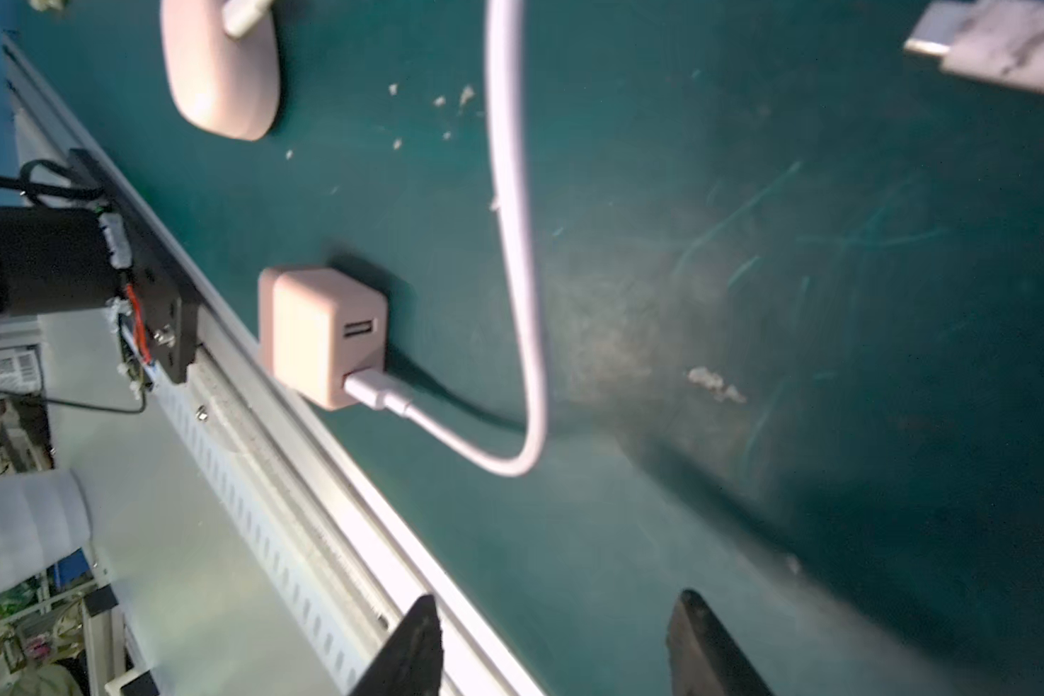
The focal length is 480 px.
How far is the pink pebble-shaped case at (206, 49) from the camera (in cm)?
18.5
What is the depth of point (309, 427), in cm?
23.7
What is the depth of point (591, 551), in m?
0.147
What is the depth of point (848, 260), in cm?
9.7
